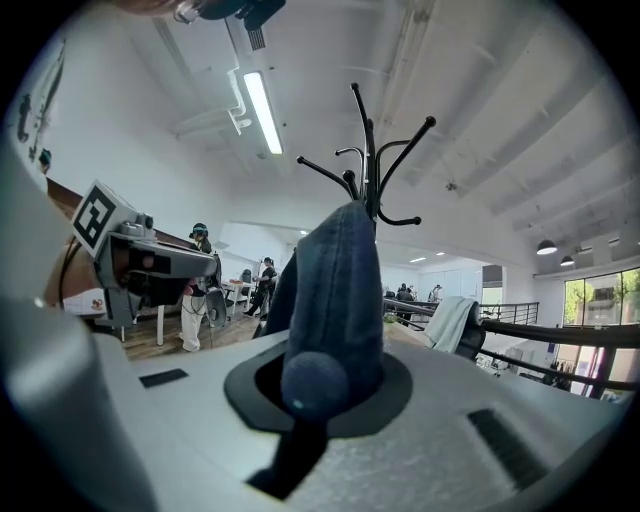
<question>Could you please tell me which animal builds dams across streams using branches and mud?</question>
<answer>The beaver.</answer>
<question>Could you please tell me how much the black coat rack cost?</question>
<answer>Sorry, I can't tell its price.</answer>
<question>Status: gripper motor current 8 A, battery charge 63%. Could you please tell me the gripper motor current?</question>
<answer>The gripper motor current is 8 A.</answer>
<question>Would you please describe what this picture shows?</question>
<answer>This is a wide-angle view of a bright, white-walled indoor workspace, with dark blue fabric close to the camera, a black coat rack behind it, a device bearing a black-and-white marker on the left, and people in the background.</answer>
<question>What's the distance from my viewpoint to the point at [370, 171] in feet? Leave out the unit.</question>
<answer>1.2</answer>
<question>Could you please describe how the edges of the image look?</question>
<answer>The corners are dark and the view is curved, as with a fisheye lens.</answer>
